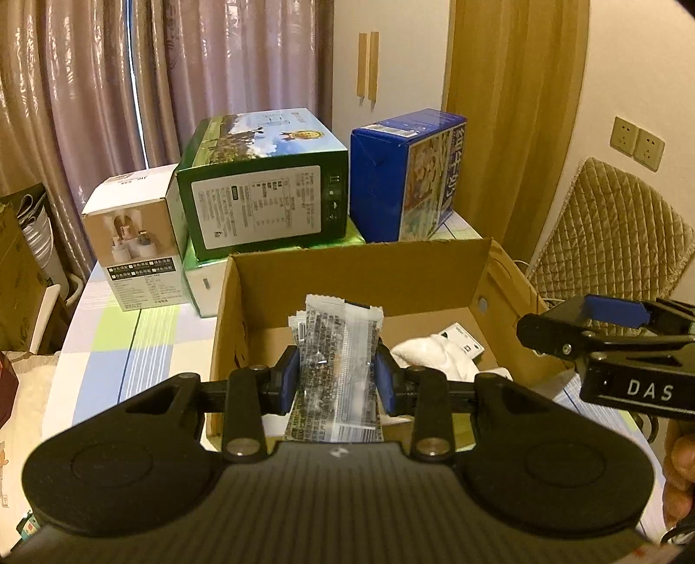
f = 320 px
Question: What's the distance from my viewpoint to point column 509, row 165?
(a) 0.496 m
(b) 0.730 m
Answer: b

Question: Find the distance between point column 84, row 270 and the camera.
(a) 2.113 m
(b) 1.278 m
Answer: b

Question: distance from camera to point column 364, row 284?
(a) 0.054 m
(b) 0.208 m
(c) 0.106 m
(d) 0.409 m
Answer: d

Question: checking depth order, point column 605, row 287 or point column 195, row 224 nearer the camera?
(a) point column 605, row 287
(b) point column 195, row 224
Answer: b

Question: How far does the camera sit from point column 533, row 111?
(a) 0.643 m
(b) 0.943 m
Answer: a

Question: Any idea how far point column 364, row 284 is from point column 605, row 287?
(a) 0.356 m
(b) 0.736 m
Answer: b

